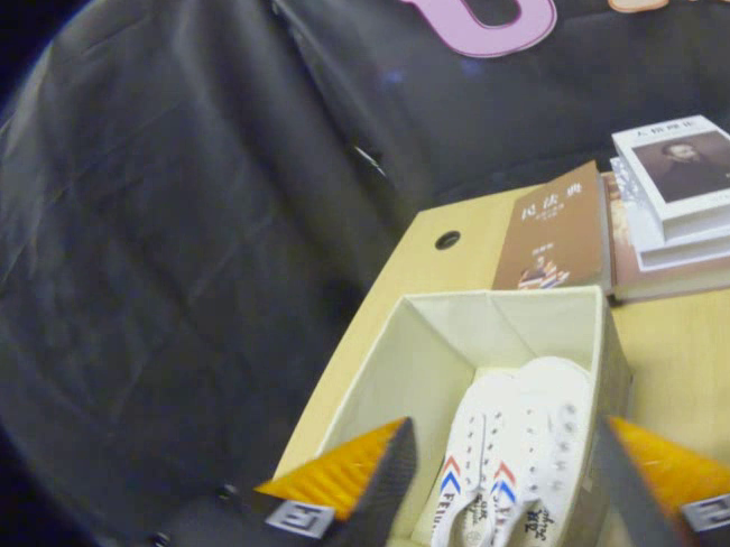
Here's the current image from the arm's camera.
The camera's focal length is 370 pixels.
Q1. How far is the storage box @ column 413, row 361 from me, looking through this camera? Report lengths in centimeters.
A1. roughly 34.6 cm

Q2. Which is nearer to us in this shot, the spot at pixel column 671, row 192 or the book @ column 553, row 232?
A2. the spot at pixel column 671, row 192

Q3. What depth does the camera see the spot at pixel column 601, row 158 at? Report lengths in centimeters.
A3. roughly 67.2 cm

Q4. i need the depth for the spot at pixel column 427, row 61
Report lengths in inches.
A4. roughly 29.3 in

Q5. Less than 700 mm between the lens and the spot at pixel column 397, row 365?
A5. yes

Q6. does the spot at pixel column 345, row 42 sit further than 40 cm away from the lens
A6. yes

